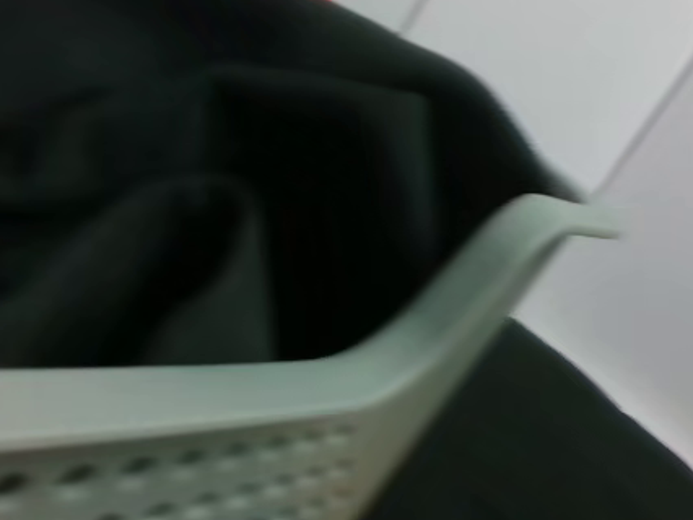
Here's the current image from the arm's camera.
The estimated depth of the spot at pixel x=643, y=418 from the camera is 82.3 centimetres.
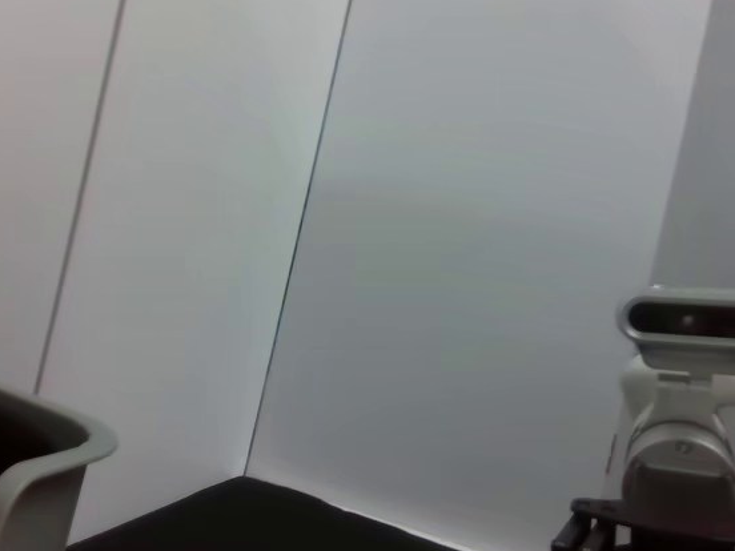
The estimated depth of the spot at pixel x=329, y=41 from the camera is 92.4 centimetres.
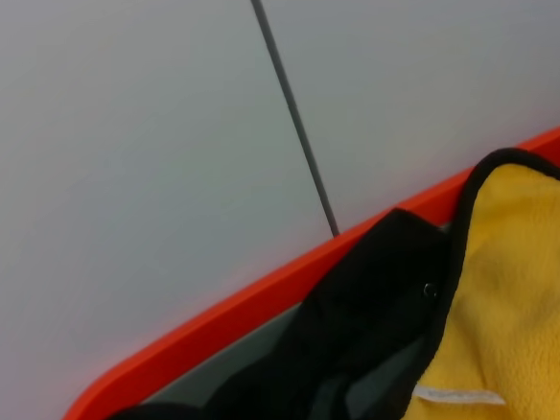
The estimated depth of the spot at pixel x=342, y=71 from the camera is 39.6 centimetres.
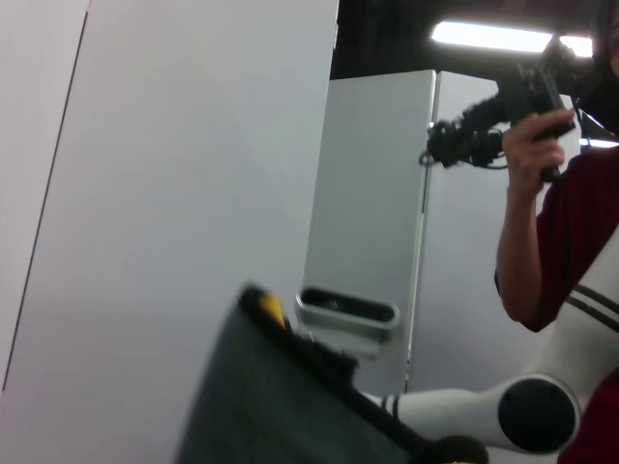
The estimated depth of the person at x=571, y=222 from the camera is 91.2 centimetres.
